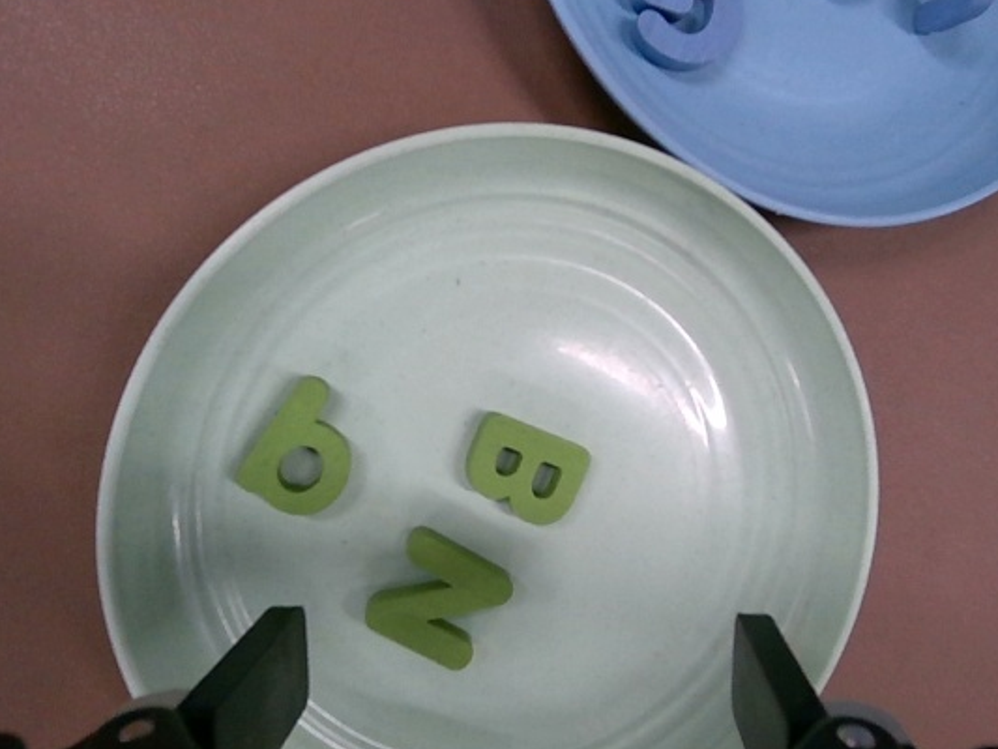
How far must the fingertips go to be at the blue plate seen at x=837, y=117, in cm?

17.6 cm

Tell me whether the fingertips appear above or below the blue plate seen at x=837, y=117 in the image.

Below

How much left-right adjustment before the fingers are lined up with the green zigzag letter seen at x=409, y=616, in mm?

Left: 31 mm

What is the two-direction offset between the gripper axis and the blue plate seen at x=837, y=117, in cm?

Right: 9.2 cm and up: 13.4 cm

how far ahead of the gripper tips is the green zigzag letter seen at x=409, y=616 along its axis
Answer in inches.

1.0 in

